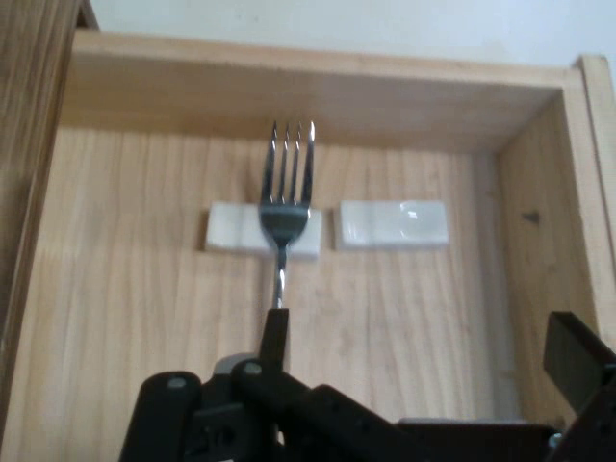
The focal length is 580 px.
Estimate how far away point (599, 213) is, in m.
0.330
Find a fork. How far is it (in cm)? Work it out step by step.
Position in the image: (283, 216)
Edge pixels: (259, 211), (308, 216)
Apparent size = sqrt((308 - 259)**2 + (216 - 211)**2) = 49 px
Actual size ~ 3.2 cm
Distance from the camera = focal length * actual size / apparent size = 580 * 3.2 / 49 = 37.9 cm
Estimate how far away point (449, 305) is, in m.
0.392
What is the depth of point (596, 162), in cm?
34.1
